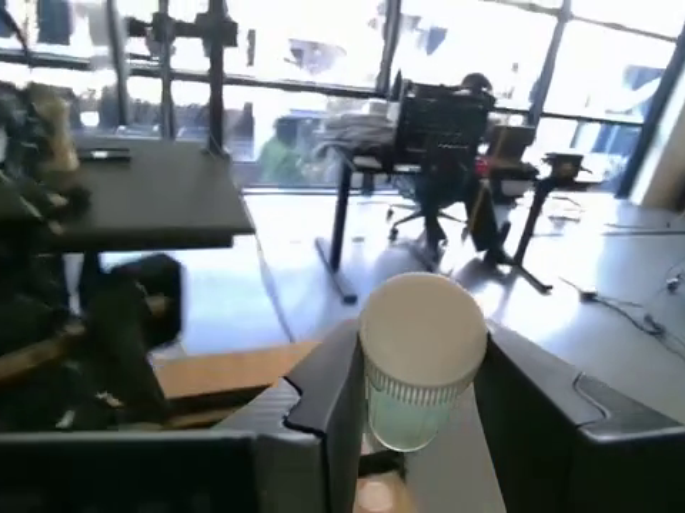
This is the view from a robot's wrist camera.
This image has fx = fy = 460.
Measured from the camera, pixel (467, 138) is 2.24m away.
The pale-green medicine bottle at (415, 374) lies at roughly 0.09m from the camera.
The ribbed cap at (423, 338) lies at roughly 0.09m from the camera.
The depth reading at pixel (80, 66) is 3.01m.
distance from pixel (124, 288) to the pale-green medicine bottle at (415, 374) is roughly 0.24m
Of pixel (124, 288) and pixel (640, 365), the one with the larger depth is pixel (640, 365).
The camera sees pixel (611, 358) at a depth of 2.41m.
